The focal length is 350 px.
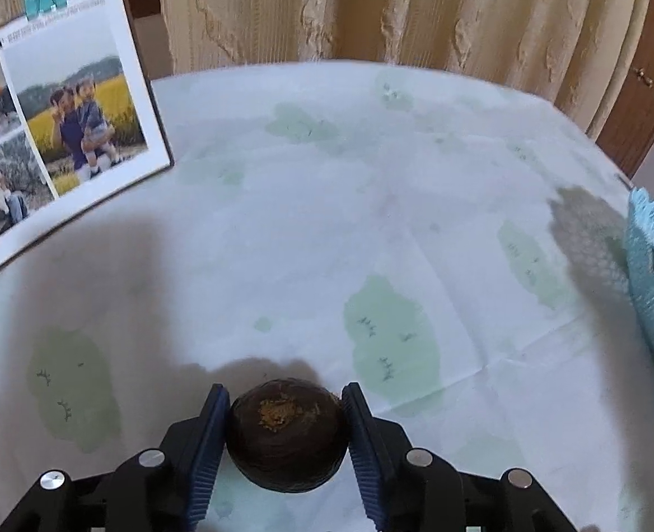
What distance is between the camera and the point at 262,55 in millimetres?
463

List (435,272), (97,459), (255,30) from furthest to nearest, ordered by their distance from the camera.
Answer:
(255,30) > (435,272) > (97,459)

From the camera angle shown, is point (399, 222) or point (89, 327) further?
point (399, 222)

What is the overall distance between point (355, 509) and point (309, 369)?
6.3 centimetres

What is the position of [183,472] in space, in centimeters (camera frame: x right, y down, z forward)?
(-3.2, 4.6, 6.3)

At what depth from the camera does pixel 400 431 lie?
0.085 m

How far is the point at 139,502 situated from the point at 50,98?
212 millimetres

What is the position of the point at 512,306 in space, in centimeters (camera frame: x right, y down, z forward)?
(10.9, 2.1, 18.0)

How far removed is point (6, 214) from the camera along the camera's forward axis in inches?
5.55

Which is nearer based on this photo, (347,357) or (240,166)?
(347,357)

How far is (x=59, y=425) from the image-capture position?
0.106 metres

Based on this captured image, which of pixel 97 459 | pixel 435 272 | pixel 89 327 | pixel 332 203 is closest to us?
pixel 97 459

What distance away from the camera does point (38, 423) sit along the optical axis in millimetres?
103

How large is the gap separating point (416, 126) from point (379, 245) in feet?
0.518

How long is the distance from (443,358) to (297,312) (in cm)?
7.4

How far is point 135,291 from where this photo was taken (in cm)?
15.4

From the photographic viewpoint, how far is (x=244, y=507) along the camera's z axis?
104mm

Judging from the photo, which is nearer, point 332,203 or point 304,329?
point 304,329

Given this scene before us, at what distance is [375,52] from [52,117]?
0.501 metres

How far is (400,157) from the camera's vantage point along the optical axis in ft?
0.821

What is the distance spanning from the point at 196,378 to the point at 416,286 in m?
0.118

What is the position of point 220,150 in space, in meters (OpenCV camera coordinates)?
(-0.074, -0.085, 0.230)

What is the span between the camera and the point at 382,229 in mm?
200
